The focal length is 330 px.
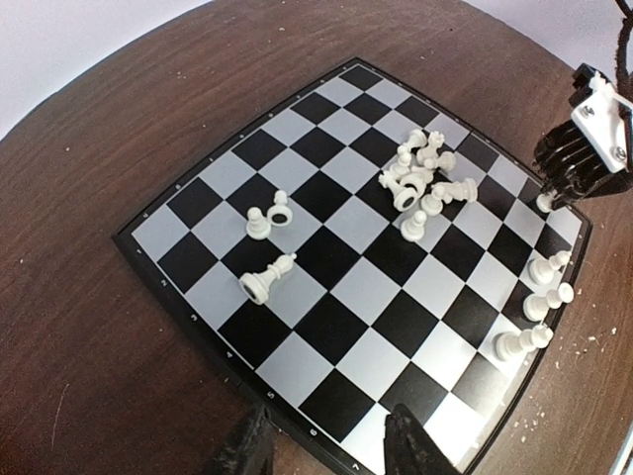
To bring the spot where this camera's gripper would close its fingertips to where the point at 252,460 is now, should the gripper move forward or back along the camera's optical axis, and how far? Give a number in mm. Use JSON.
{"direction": "back", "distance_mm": 28}

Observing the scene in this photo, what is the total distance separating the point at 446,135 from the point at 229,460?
0.893 ft

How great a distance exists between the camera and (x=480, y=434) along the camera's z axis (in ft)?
0.539

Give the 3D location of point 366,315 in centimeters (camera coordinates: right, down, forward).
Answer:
(2.4, 4.0, 19.4)

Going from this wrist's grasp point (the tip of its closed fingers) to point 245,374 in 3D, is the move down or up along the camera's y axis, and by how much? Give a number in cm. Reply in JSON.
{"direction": "down", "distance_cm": 1.9}

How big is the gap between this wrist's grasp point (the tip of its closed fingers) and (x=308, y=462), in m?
0.109

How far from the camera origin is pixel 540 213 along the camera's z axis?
0.232 meters

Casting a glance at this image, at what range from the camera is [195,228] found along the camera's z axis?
21.2cm

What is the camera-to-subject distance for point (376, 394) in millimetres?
175

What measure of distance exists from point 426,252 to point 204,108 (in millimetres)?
236

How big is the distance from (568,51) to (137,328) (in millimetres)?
671

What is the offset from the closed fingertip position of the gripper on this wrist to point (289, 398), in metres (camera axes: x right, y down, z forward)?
(-0.021, 0.031, 0.079)

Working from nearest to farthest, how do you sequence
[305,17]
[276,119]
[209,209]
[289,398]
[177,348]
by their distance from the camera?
[289,398] → [177,348] → [209,209] → [276,119] → [305,17]

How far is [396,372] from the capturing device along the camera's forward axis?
180 millimetres

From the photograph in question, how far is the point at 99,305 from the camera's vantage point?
0.201 m

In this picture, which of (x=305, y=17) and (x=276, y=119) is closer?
(x=276, y=119)

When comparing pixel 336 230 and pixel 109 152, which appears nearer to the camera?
pixel 336 230

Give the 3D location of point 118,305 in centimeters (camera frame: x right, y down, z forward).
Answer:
(-14.7, 4.1, 20.3)

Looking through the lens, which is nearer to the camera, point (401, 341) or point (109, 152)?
point (401, 341)

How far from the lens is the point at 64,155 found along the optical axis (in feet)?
0.844

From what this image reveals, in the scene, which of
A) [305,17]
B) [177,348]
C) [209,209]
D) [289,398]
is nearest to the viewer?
[289,398]

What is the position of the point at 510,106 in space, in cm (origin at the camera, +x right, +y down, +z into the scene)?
(20.7, -15.7, 31.0)

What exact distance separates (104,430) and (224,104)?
288 mm

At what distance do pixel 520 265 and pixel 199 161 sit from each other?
249mm

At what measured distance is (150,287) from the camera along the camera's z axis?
0.637 feet

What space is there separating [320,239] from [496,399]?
152 millimetres

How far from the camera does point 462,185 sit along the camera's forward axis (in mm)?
221
